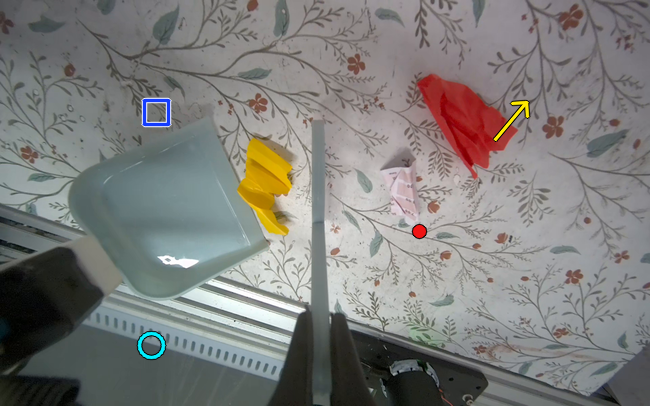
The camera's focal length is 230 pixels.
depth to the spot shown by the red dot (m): 0.236
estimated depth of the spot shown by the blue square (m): 0.206
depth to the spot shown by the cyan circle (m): 0.303
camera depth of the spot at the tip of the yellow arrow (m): 0.193
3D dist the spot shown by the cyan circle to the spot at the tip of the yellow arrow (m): 0.491
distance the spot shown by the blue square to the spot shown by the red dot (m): 0.273
